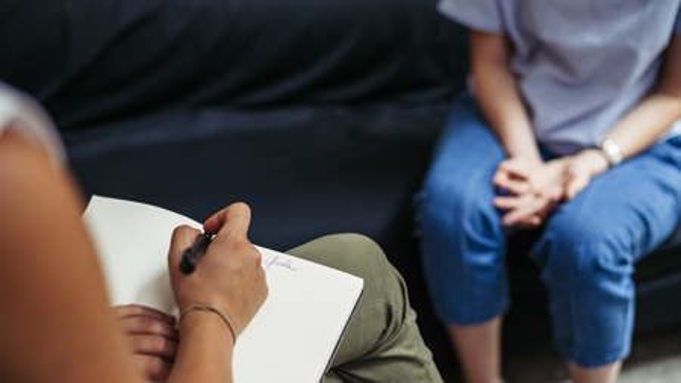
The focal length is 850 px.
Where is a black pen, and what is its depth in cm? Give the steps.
Location: (194, 253)
Edges: (182, 271), (208, 235)
Apparent size = √((208 − 182)² + (271 − 235)²) = 44 px
Actual size ≈ 4.3 cm
Distance from the camera = focal length × actual size ÷ apparent size = 850 × 4.3 ÷ 44 = 83.1 cm
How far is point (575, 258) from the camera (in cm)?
113.7
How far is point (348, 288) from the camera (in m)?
0.867
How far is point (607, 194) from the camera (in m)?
1.163
